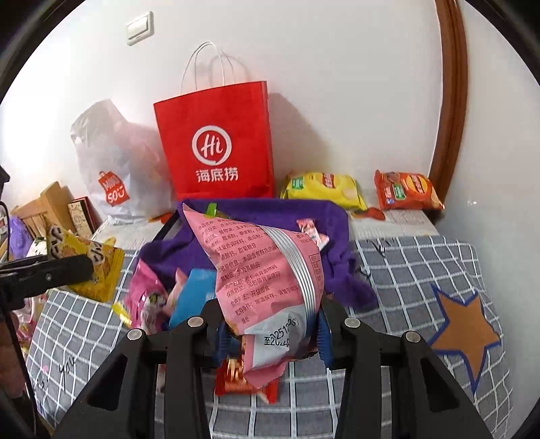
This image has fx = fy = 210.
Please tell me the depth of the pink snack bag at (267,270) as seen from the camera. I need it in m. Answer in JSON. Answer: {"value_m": 0.083}
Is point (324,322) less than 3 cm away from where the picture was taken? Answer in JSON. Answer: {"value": false}
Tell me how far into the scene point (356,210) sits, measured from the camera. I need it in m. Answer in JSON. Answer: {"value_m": 0.444}
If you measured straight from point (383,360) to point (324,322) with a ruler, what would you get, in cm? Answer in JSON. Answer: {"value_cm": 3.1}
